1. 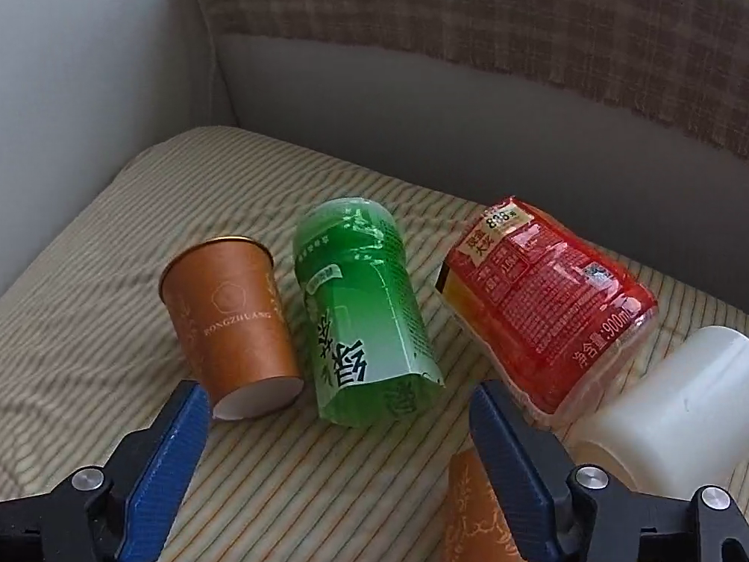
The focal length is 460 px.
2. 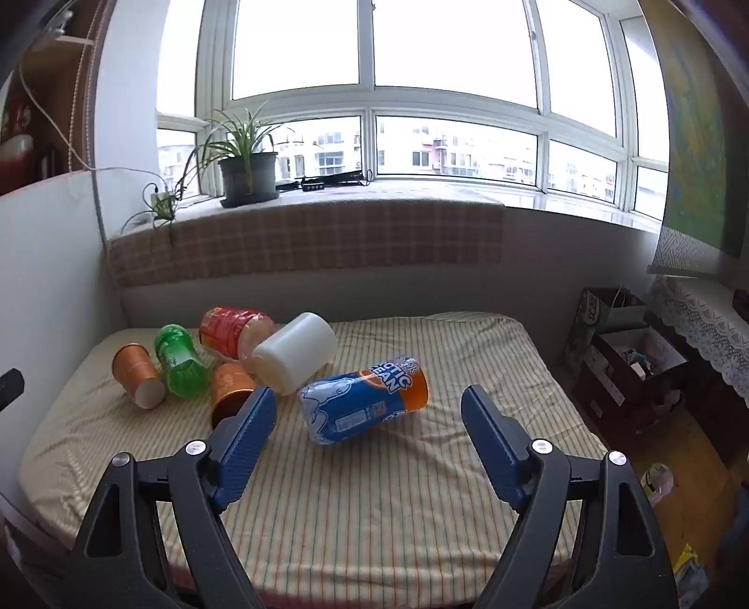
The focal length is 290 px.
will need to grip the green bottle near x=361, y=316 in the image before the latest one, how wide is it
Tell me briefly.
Somewhere near 5.6cm.
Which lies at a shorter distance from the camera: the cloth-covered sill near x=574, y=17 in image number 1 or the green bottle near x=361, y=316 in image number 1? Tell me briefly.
It looks like the green bottle is nearer.
